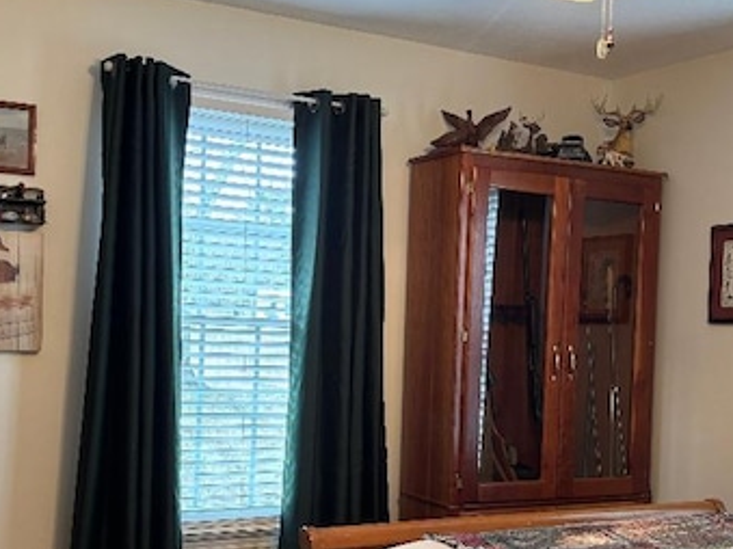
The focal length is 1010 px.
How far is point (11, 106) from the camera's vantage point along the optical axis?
3445 millimetres

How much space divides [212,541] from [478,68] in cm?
225

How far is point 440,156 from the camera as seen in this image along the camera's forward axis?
4.00m

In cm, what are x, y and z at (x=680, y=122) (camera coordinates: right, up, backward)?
(133, 64, -439)

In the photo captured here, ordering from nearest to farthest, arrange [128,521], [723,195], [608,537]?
[608,537] < [128,521] < [723,195]

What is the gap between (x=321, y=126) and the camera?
3853mm

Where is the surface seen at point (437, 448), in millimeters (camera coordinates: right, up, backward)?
(276, -675, -3873)

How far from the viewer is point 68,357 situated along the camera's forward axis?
3512mm

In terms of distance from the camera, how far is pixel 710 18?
3791 mm

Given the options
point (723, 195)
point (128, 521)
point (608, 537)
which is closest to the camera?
point (608, 537)

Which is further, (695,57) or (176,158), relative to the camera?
(695,57)

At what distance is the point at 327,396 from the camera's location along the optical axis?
384 cm

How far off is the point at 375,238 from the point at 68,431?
1.34 meters

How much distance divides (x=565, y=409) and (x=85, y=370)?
6.11ft

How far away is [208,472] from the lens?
12.3 ft

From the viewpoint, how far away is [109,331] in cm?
339

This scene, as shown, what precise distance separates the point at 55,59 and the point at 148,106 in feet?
1.22

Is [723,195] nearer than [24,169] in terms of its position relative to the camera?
No

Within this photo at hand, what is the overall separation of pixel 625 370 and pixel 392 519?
1161 mm

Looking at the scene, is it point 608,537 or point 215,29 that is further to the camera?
point 215,29

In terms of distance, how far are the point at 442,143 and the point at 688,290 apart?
1.22 m

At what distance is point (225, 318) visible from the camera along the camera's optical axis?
3823mm

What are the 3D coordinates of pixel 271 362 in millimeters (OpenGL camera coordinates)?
(-370, -341, -3896)
